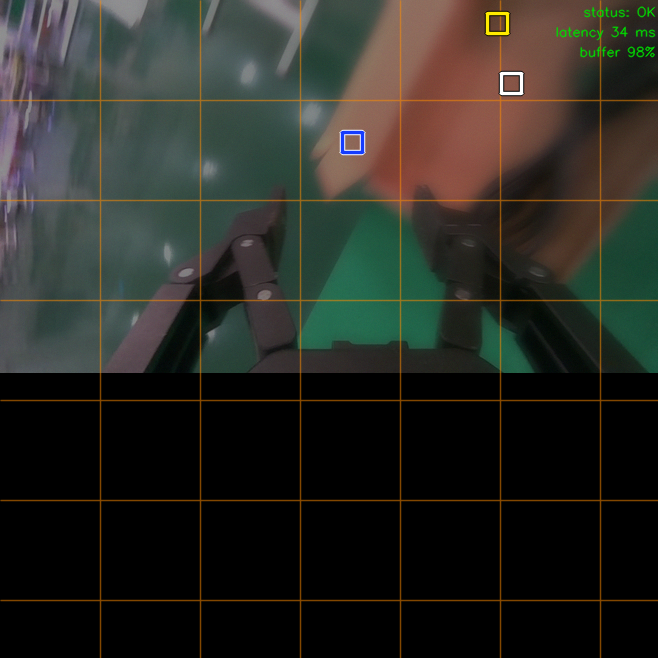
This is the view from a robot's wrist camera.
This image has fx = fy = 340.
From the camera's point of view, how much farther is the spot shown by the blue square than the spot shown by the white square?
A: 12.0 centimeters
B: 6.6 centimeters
A

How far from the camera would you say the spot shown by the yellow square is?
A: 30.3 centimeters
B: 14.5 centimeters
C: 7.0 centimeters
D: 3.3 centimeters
A

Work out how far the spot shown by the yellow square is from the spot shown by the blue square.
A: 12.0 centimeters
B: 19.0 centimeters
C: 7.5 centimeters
B

